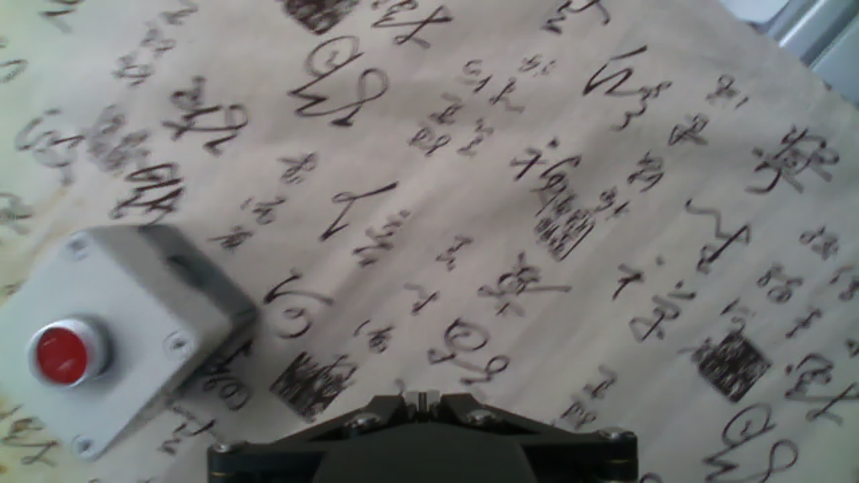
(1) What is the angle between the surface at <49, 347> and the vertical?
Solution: 87°
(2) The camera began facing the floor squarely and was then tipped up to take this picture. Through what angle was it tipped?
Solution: 4°
